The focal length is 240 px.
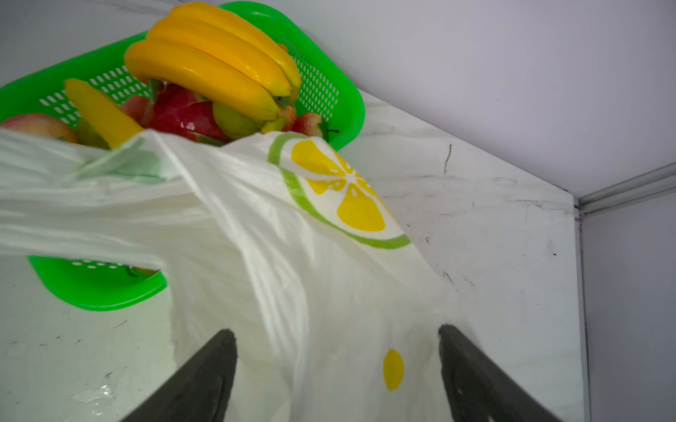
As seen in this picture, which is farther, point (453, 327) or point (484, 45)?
point (484, 45)

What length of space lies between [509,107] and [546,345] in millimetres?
366

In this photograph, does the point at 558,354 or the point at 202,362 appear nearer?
the point at 202,362

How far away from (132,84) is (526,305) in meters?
0.650

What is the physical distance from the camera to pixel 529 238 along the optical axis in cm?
42.5

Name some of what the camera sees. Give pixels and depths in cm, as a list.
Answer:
- pink dragon fruit (179, 109): 27.5 cm

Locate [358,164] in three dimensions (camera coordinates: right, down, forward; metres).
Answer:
(0.042, -0.064, 0.409)

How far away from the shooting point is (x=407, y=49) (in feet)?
1.305

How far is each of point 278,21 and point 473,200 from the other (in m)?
0.425

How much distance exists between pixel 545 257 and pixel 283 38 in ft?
1.836

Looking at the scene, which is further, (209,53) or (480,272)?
(480,272)

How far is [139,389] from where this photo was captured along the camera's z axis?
256 millimetres

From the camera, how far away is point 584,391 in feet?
1.156

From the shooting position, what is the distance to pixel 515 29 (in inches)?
12.84

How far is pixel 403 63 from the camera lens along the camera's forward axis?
41.8cm

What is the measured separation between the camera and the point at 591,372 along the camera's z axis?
1.308 ft

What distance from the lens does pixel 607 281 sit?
0.427 metres

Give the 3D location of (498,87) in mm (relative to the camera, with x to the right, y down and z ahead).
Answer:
(273, -181, 394)
